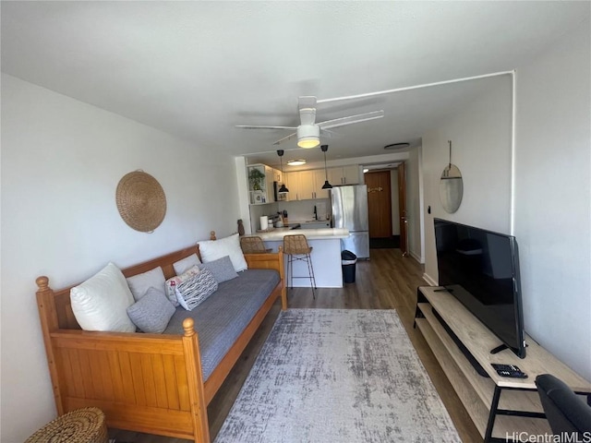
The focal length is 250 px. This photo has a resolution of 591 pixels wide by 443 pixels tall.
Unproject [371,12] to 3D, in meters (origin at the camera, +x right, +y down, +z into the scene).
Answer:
(0.36, -0.99, 1.16)

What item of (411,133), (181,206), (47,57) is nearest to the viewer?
(47,57)

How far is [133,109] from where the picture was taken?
6.96ft

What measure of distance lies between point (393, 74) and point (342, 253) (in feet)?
10.1

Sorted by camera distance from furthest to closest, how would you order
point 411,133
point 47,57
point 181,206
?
point 411,133, point 181,206, point 47,57

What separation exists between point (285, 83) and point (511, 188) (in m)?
1.93

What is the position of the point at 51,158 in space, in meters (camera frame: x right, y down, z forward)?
(-1.70, -0.44, 1.71)

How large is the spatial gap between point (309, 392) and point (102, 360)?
1.42m

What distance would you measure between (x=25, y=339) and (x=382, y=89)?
3029mm

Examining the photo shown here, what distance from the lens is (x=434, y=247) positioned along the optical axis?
360cm

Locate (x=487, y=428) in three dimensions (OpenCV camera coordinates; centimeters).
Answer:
(105, 114, 135)

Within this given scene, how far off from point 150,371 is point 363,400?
145 centimetres

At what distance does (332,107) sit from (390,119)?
930 millimetres

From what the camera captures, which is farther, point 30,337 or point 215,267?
point 215,267

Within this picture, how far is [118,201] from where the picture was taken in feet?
7.14

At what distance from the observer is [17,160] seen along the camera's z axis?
152 cm

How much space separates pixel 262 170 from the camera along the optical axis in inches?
188

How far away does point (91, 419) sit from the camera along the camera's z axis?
4.38 ft

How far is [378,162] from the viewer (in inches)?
221

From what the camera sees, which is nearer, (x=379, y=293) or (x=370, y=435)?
(x=370, y=435)

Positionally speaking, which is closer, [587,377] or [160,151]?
[587,377]

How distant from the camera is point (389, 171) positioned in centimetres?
750

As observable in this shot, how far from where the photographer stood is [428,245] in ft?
13.0
